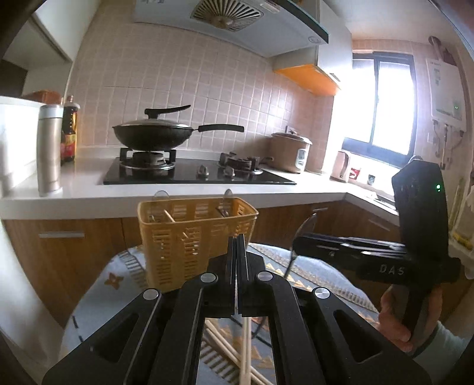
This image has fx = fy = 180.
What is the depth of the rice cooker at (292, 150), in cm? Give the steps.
Real size ≈ 26.0 cm
Edges: (269, 144), (308, 155)
Size in the image = √((308 − 269)² + (155 − 144)²) = 41 px
Depth = focal length × real size ÷ size in the image = 180 × 26.0 ÷ 41 = 114.1 cm
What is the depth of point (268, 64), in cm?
100.7
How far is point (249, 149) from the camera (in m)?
1.183
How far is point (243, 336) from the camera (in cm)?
21.6
